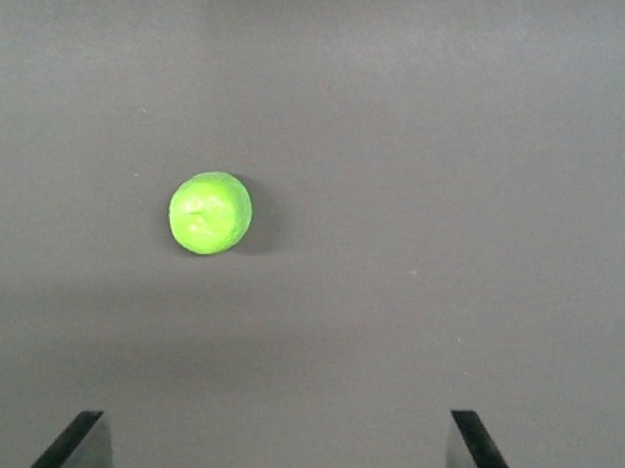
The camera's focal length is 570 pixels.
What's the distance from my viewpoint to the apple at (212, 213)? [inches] 19.4 in
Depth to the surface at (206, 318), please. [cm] 58.9 cm
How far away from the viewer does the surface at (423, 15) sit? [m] 0.530 m
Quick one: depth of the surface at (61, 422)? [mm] 614 mm
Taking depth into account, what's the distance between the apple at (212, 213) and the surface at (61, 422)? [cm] 31.5 cm
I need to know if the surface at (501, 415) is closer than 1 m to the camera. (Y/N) Y
